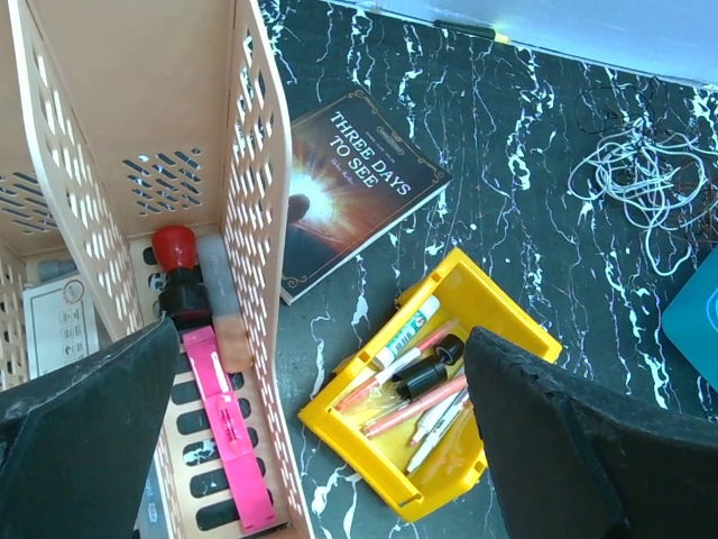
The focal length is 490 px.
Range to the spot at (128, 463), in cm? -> 10.9 cm
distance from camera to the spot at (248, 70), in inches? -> 8.1 in
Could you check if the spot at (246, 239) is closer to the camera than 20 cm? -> nope
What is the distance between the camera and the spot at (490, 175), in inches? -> 21.1 in
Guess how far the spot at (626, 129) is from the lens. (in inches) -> 24.4 in
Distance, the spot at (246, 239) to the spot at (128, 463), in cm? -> 20.2 cm
